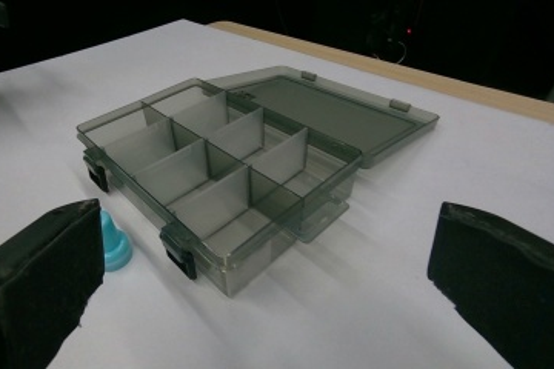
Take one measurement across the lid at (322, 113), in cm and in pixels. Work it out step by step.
Actual size ≈ 20.5 cm
Opposite edges: (215, 78), (408, 142)
Size in the image = √((408 - 215)² + (142 - 78)²) = 203 px
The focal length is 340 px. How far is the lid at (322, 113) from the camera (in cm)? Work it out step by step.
Depth = focal length · actual size / size in the image = 340 · 20.5 / 203 = 34.3 cm
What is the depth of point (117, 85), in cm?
44.9
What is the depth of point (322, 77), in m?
0.399
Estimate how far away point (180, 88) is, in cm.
33.6
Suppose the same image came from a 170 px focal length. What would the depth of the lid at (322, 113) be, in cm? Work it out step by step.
Depth = focal length · actual size / size in the image = 170 · 20.5 / 203 = 17.2 cm
